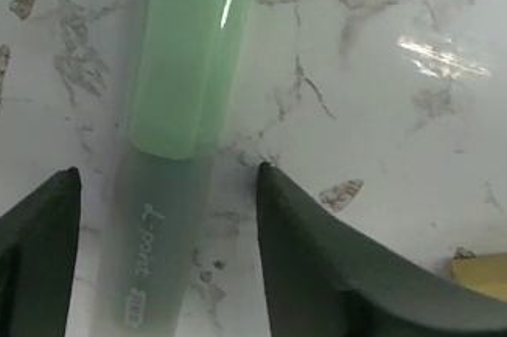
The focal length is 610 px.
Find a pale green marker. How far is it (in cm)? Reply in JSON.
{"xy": [193, 3], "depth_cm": 12.5}
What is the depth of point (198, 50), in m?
0.128
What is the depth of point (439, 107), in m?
0.137
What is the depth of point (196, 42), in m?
0.127
